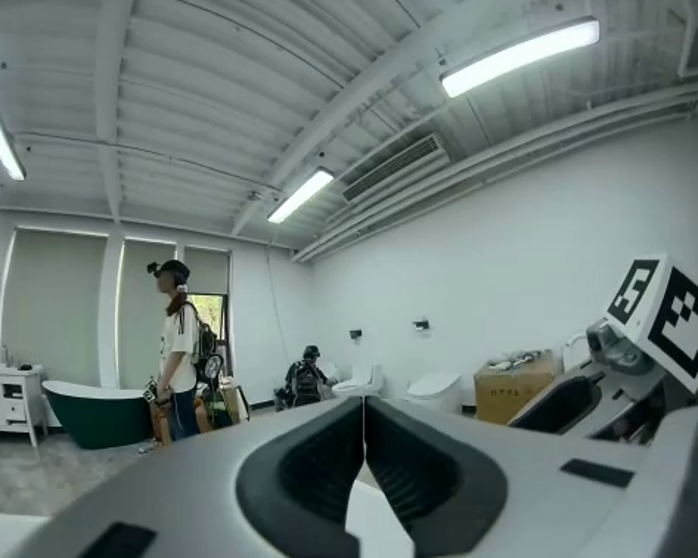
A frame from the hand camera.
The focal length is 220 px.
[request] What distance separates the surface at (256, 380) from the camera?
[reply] Roughly 310 centimeters from the viewpoint.
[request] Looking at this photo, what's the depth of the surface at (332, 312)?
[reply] The surface at (332, 312) sits about 369 centimeters away.
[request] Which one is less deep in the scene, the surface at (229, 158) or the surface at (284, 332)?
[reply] That's the surface at (229, 158).
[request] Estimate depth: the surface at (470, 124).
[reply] The surface at (470, 124) sits about 176 centimeters away.
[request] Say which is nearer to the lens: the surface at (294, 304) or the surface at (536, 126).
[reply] The surface at (536, 126) is closer.
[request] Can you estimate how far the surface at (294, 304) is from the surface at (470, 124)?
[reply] Around 354 centimeters.
